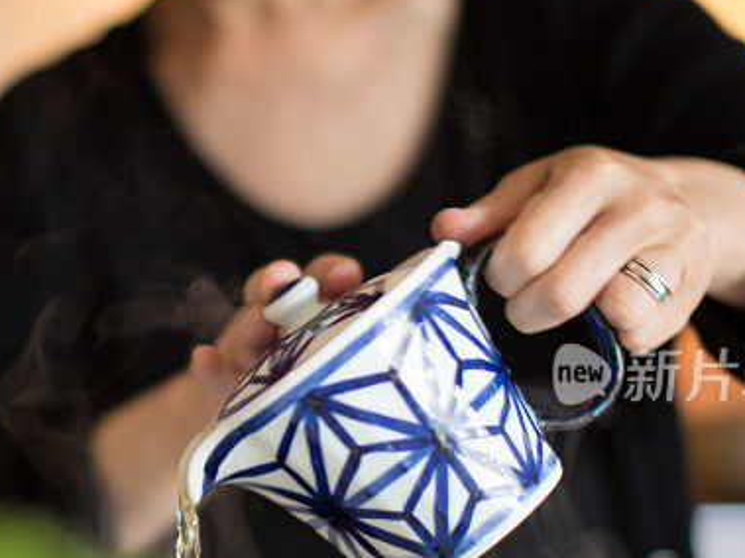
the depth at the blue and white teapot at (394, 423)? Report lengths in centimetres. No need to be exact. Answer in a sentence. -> The blue and white teapot at (394, 423) has a depth from the camera of 79 centimetres.
